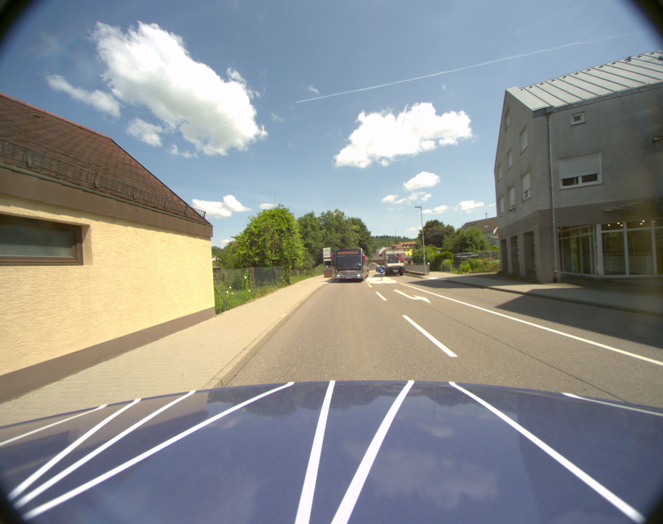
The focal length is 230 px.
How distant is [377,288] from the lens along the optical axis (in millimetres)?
15897

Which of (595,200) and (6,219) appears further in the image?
(595,200)

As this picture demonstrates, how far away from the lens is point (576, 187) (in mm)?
11222

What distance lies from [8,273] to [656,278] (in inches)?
758

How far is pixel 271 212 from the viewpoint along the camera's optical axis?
662 inches

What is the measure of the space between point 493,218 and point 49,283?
83289 mm

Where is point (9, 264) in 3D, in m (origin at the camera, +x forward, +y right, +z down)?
(2.77, -3.85, 0.00)

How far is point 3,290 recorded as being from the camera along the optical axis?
2.59 metres

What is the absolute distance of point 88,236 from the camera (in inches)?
137

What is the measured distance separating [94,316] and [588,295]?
14414 millimetres

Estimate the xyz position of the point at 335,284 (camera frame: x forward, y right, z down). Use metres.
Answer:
(19.87, 0.26, 1.73)

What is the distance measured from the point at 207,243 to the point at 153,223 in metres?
1.89

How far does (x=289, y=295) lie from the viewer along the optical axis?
39.6 ft

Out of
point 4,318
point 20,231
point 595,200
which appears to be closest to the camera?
point 4,318

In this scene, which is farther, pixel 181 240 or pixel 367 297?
pixel 367 297

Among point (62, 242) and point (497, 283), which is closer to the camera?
point (62, 242)

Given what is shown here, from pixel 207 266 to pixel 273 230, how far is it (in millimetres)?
10188

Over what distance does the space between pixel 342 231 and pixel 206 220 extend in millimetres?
46445

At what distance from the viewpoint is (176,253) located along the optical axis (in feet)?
17.4

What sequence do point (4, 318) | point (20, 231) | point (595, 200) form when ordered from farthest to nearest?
1. point (595, 200)
2. point (20, 231)
3. point (4, 318)

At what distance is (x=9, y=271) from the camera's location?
9.07ft

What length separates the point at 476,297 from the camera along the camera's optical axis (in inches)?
418

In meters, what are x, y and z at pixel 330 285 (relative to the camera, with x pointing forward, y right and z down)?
(19.10, -0.21, 1.71)
